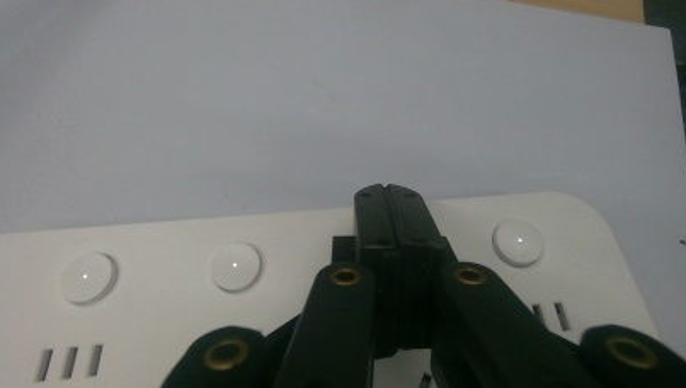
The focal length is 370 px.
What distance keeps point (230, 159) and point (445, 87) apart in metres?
0.106

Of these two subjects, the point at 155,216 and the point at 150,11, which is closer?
the point at 155,216

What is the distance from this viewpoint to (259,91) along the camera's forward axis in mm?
178

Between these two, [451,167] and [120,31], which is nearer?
[451,167]

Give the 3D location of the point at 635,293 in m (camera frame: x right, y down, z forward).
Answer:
(0.083, 0.028, 0.104)

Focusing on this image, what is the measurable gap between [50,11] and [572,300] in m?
0.283

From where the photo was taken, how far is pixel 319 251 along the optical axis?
0.357 feet

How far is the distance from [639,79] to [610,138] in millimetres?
44

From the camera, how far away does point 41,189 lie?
154 mm

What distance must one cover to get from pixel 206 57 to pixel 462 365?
184 millimetres

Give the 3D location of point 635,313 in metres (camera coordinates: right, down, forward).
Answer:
(0.081, 0.033, 0.102)

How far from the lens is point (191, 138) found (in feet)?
0.544

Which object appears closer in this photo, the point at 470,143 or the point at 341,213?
the point at 341,213

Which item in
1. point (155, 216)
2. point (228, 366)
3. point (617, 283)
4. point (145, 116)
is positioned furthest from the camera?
point (145, 116)

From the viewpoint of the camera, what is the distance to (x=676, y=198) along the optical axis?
5.95 inches

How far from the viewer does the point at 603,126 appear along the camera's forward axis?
0.552 feet

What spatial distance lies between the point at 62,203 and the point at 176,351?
3.82 inches

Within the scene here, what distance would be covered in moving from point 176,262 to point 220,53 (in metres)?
0.125

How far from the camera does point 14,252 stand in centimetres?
11.0

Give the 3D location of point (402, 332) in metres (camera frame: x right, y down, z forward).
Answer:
(0.012, 0.029, 0.077)

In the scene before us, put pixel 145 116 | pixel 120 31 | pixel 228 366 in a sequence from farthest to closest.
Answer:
pixel 120 31
pixel 145 116
pixel 228 366

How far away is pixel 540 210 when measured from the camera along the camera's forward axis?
0.115 meters

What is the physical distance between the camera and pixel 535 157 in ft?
0.527
